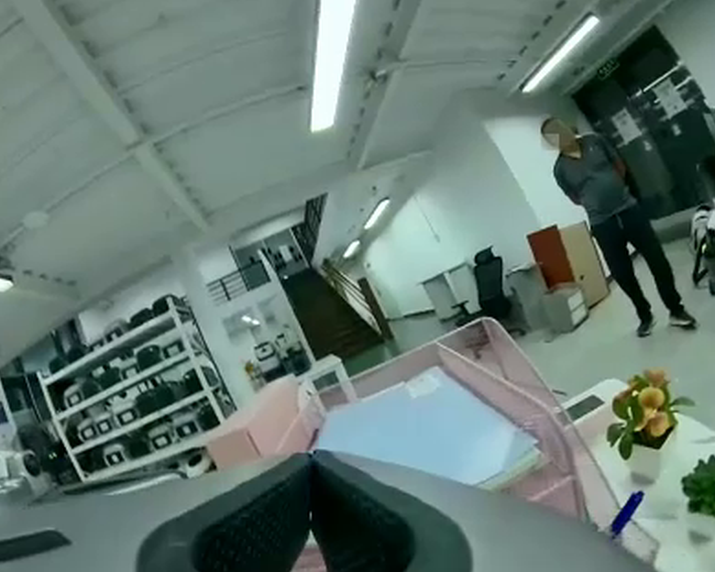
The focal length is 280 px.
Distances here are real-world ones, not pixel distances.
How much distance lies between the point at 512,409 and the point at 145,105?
2.360 meters

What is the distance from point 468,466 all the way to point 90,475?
4.103 m

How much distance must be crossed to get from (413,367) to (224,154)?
8.920 ft

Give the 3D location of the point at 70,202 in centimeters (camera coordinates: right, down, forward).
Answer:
(-236.6, -79.3, 157.8)

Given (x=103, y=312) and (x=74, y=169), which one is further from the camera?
(x=103, y=312)

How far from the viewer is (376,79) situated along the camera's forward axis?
1.909m

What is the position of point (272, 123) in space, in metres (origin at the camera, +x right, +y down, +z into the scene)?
(-0.740, -1.518, 2.317)

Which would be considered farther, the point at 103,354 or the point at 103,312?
the point at 103,312

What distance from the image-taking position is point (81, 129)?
3.872 ft

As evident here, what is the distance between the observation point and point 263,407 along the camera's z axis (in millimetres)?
312

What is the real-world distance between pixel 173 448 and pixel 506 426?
3.274 m

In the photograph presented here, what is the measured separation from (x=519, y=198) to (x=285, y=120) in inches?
104.82

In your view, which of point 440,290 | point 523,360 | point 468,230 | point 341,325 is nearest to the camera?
point 523,360

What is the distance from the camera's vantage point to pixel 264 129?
2.343 meters

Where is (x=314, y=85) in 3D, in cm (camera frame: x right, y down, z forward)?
(-23.9, -131.2, 160.4)

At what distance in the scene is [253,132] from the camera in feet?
7.548

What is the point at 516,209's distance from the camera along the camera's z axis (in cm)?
313.4

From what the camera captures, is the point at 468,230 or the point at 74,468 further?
the point at 468,230

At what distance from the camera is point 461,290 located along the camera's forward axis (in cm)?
422.1

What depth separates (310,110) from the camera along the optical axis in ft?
6.019

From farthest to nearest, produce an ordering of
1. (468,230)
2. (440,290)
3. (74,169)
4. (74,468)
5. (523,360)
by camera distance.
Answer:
(440,290) → (468,230) → (74,468) → (74,169) → (523,360)

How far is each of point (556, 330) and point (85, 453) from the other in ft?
18.303

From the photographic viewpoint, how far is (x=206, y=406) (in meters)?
2.448
